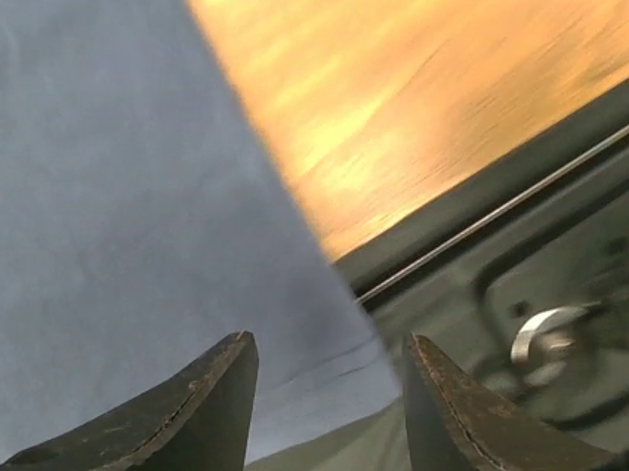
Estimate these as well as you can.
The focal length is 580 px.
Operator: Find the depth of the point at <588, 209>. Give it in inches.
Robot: I'd estimate 7.7 inches.
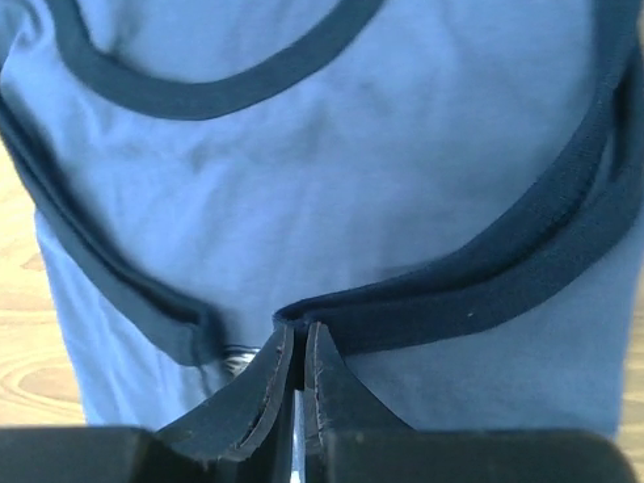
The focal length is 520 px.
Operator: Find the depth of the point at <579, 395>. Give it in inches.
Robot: I'd estimate 6.2 inches.
